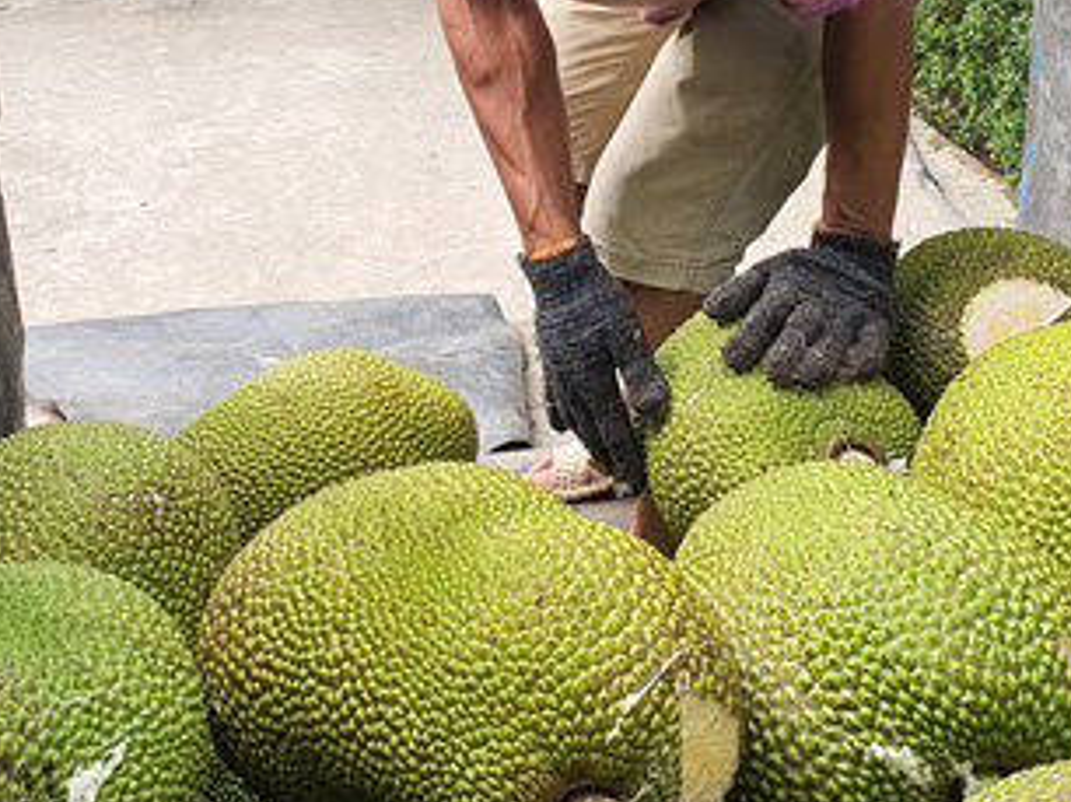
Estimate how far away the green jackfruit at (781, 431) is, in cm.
147.2
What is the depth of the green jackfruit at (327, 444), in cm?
155.0
